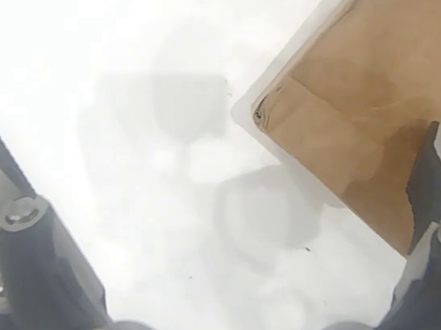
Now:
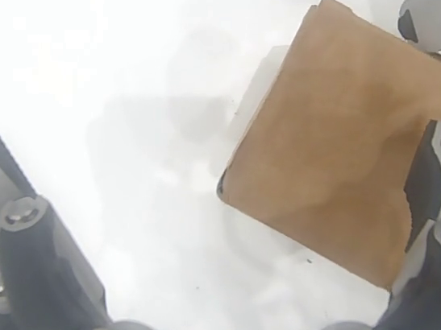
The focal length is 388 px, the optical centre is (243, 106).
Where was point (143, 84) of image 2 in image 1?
[130, 64]
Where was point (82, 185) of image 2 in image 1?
[67, 172]
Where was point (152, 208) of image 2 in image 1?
[142, 196]
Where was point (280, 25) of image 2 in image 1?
out of view
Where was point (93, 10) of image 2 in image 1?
out of view
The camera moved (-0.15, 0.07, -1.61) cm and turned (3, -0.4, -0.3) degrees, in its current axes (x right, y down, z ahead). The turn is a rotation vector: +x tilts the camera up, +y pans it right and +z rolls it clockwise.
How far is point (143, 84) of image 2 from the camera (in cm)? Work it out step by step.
Match in image 1: (130, 64)
Lens distortion: small
Corrected for the turn = (130, 64) rotated by (-3, 0.4, 0.3) degrees = (134, 84)
Shift in x = 134 − 143 = -9 px, too small to triangulate
Depth ≈ 22.8 cm
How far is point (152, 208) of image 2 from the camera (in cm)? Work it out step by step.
Match in image 1: (142, 196)
Lens distortion: small
Corrected for the turn = (142, 196) rotated by (-3, 0.4, 0.3) degrees = (143, 217)
Shift in x = 143 − 152 = -9 px, too small to triangulate
Depth ≈ 22.4 cm
